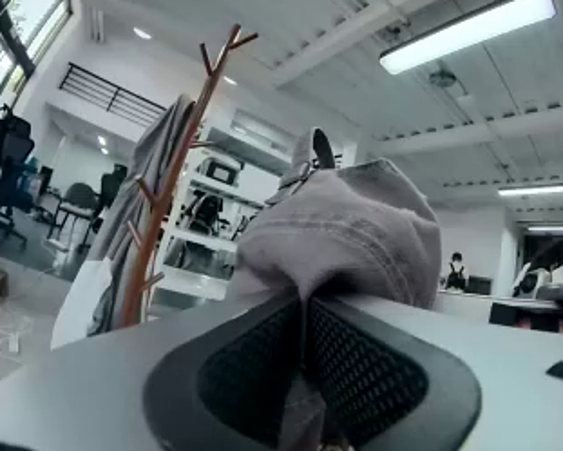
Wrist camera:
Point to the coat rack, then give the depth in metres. (167, 176), 0.7 m
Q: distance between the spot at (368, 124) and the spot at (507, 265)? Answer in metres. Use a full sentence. Measured in 3D, the distance from the spot at (368, 124) to the spot at (507, 265) is 4.5 m.
